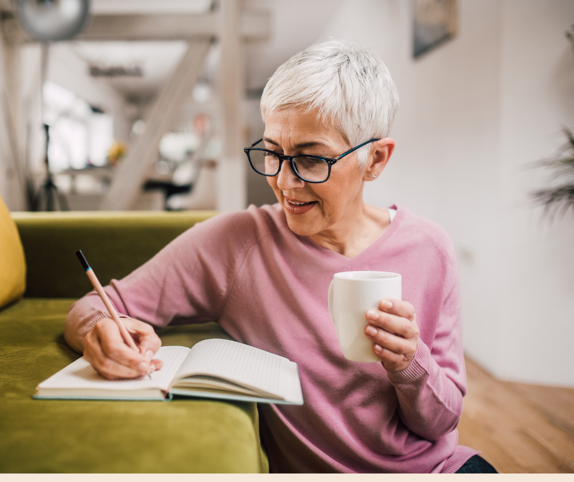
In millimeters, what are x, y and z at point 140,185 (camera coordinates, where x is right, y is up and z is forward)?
(-1305, 494, 3644)

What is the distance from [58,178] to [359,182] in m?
6.94

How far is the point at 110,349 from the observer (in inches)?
22.5

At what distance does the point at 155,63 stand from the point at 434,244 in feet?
26.3

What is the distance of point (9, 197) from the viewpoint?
4.11 metres

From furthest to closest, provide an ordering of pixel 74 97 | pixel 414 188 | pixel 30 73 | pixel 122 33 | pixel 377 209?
pixel 74 97, pixel 30 73, pixel 122 33, pixel 414 188, pixel 377 209

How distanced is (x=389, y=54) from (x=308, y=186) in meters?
3.40

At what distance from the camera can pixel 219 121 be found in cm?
341

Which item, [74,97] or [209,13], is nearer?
[209,13]

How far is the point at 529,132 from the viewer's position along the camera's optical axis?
193 centimetres

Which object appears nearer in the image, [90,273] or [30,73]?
[90,273]

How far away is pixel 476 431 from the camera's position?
155 centimetres

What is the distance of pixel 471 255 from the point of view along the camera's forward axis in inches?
92.1

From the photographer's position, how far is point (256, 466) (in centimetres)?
51

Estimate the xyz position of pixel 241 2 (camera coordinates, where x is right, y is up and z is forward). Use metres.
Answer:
(-0.53, 2.79, 4.80)

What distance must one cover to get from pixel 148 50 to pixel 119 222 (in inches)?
260

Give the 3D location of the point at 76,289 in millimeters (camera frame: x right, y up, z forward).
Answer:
(-679, -155, 1320)

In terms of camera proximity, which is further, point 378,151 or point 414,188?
point 414,188

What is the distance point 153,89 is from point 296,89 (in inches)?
418

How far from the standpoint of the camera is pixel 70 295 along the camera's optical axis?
132 centimetres

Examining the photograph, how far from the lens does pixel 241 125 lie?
3381 mm

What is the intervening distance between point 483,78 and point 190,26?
8.53 ft

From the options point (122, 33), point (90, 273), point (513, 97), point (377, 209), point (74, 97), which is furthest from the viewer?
point (74, 97)
